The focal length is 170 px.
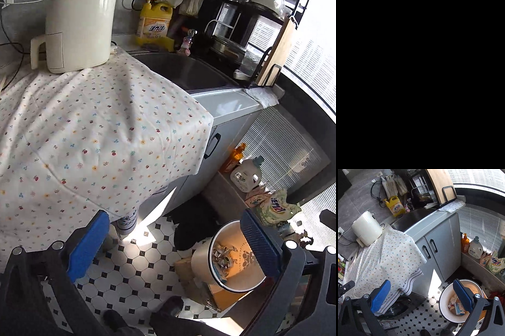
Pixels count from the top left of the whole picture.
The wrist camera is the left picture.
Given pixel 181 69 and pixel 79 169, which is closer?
pixel 79 169

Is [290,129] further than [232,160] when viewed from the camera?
No

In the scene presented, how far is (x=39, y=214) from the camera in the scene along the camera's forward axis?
20.5 centimetres

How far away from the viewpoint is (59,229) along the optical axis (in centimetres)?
26.2

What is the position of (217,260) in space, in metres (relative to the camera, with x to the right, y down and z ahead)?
(0.202, 0.391, 0.598)

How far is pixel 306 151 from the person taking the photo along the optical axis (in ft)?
1.996

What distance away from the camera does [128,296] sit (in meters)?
0.794

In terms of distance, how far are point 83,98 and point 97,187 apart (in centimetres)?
20.0

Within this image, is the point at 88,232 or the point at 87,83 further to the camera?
the point at 87,83

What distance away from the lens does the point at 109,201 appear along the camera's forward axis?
30.8 centimetres

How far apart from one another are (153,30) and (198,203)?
1.160 meters

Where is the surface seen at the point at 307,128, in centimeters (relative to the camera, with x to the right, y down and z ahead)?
(65.0, -18.4, 56.0)

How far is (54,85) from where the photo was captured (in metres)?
0.322

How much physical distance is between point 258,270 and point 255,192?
0.515 m

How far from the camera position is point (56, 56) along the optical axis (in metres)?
0.299

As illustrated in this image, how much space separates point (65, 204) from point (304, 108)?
0.912 m

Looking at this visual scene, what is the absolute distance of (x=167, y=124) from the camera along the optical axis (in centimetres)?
30.4
